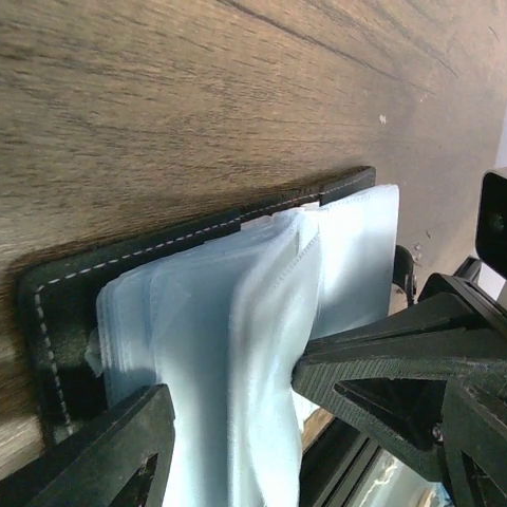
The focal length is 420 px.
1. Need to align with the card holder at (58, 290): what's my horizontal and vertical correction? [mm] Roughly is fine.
left by 46 / up by 34
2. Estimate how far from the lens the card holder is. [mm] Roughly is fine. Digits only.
75
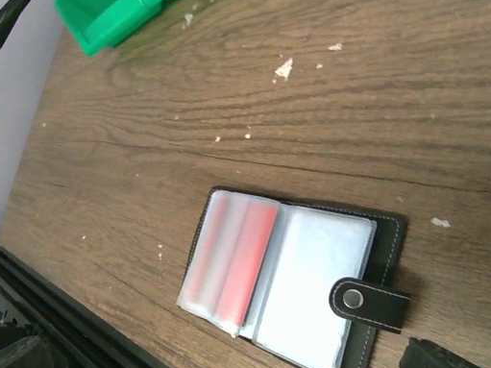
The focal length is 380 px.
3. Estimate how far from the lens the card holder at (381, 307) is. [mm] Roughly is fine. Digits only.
189
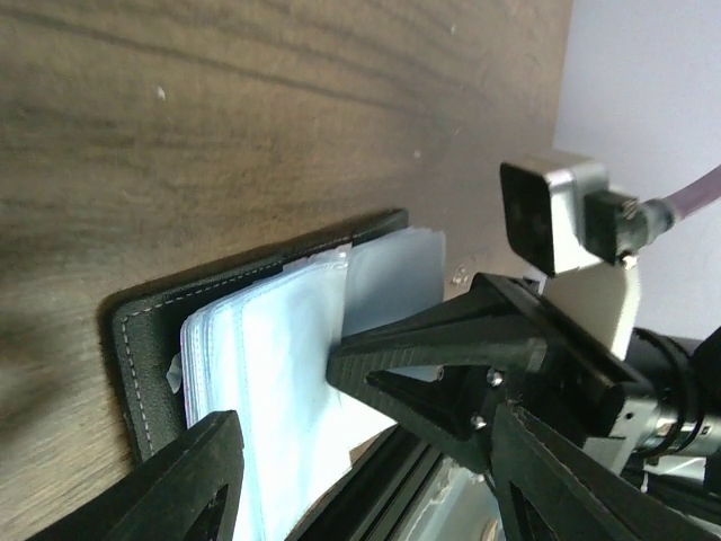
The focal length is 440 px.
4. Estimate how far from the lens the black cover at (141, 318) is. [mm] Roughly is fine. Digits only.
105
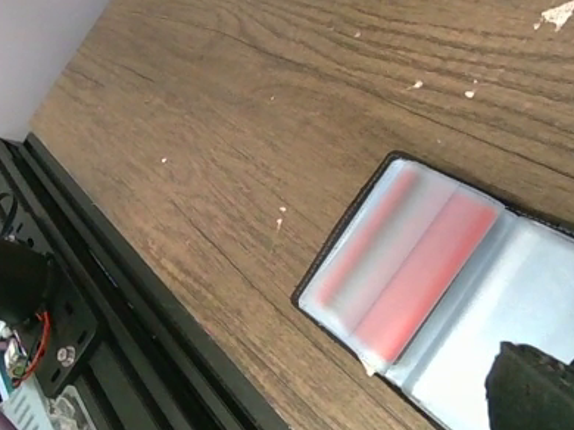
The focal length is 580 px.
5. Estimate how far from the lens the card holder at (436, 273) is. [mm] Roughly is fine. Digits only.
264
